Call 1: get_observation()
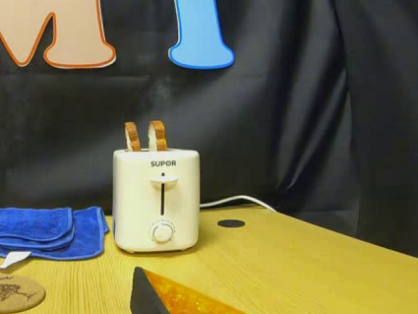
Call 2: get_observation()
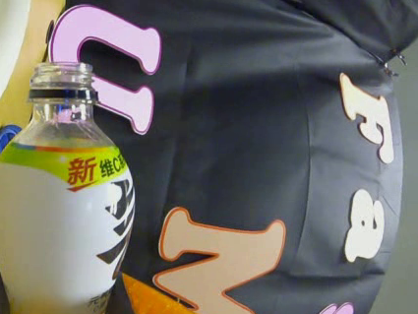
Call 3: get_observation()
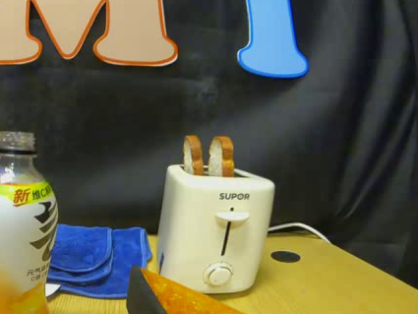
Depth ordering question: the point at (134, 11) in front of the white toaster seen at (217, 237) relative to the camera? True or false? False.
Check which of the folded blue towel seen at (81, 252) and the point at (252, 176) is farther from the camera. The point at (252, 176).
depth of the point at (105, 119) 0.587 m.
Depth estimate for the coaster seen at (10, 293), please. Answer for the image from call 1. 0.279 m.
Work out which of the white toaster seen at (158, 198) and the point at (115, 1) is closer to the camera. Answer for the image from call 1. The white toaster seen at (158, 198).
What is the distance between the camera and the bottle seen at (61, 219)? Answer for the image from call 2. 0.098 m.
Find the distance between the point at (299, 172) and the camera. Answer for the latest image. 0.769 m.
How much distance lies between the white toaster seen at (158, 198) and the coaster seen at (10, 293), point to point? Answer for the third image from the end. 0.270 m.
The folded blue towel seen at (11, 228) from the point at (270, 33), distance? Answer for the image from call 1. 0.881 m.
